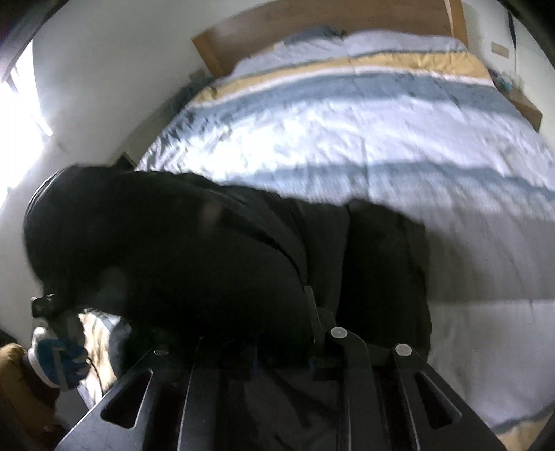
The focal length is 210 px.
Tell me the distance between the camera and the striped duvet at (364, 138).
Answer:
401 millimeters
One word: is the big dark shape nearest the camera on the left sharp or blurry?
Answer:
Blurry
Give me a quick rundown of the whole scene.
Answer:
A bedroom with a bed covered in striped bedding, seen from the foot end. Dark fabric is spread over the near part of the bed, with dark gripper parts in front of it. Bright light comes in from the left.
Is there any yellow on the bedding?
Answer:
Yes, a yellowish stripe near the top.
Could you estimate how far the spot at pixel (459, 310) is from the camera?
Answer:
178 millimeters
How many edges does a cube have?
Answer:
12 edges
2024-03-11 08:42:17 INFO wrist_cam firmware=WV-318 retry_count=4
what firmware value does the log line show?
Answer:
The log line shows firmware WV-318.
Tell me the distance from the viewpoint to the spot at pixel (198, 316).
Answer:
69 millimeters
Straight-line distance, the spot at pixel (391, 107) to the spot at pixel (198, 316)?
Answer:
607 millimeters
